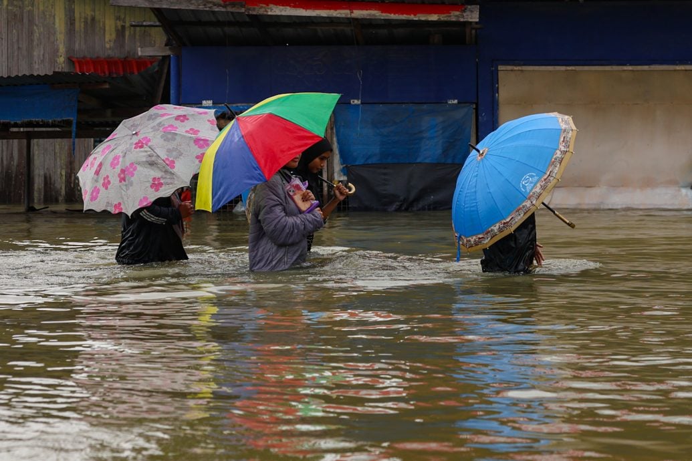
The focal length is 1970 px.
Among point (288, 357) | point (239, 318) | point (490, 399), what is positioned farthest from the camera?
point (239, 318)

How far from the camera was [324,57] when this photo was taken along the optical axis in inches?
1465

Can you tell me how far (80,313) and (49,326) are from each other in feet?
3.21

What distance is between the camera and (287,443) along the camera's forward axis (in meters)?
6.78

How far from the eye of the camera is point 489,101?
121 ft

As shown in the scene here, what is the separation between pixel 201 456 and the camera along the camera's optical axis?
6546 millimetres

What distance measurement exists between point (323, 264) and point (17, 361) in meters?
8.04

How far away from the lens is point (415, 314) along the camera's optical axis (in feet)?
40.1

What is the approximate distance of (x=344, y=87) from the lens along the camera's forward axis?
37.2m

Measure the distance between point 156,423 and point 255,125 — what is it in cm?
853

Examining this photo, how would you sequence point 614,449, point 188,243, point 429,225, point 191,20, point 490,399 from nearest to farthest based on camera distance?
point 614,449 → point 490,399 → point 188,243 → point 429,225 → point 191,20

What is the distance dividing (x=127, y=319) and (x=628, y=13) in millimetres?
25266

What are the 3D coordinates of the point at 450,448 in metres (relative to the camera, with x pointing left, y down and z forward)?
(-0.35, 0.74, 6.66)

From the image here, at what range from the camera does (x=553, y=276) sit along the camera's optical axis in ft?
51.4

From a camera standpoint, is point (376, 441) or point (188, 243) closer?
point (376, 441)

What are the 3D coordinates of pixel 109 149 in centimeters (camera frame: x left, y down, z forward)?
(209, -71, 1747)

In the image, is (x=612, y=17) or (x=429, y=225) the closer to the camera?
(x=429, y=225)

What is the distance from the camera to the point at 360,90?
122 feet

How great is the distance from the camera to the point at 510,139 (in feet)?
50.4

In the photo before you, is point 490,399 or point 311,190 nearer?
point 490,399

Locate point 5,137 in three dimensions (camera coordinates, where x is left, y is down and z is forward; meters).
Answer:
(6.85, -1.86, 39.63)

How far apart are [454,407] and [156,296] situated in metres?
6.89

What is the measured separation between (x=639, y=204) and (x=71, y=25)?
57.5ft
